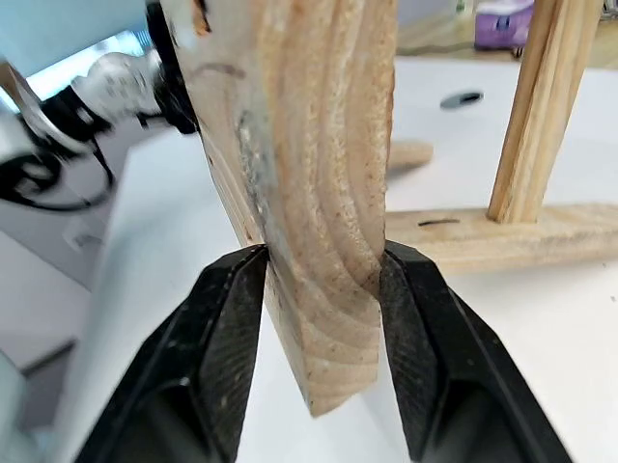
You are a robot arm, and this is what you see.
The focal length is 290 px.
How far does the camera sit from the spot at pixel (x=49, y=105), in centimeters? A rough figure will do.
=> about 29 centimetres
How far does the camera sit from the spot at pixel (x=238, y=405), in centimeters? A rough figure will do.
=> about 7 centimetres
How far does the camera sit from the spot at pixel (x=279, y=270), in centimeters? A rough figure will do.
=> about 9 centimetres
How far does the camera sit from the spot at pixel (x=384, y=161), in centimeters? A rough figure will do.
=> about 8 centimetres
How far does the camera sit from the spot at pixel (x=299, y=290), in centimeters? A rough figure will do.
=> about 8 centimetres
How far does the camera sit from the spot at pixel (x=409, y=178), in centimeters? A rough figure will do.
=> about 32 centimetres
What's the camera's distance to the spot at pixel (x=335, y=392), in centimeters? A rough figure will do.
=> about 11 centimetres
